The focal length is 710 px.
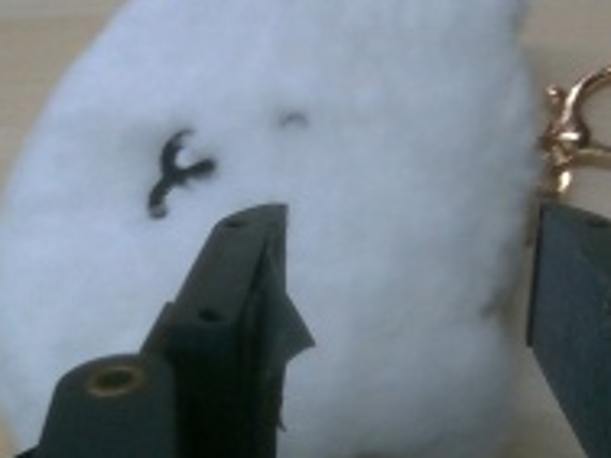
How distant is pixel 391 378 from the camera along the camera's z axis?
127mm

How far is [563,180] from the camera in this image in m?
0.171

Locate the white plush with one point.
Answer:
[294,177]

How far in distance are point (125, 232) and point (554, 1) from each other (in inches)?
5.25

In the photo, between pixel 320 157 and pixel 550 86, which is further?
pixel 550 86

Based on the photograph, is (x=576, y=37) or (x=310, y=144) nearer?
(x=310, y=144)

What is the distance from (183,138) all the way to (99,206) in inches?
0.91

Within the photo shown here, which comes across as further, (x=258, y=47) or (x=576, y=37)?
(x=576, y=37)

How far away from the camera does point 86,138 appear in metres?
0.163

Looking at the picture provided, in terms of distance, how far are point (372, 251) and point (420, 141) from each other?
26mm

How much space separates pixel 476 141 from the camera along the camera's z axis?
0.140 metres

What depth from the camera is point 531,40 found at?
7.52 inches

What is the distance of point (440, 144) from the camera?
0.457 feet

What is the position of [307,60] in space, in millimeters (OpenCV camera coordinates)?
(1, -37, 152)

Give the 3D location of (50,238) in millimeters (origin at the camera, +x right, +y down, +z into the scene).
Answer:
(-54, 2, 154)

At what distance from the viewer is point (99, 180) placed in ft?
0.517

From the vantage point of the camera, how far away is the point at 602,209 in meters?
0.166

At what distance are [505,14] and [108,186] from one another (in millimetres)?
93
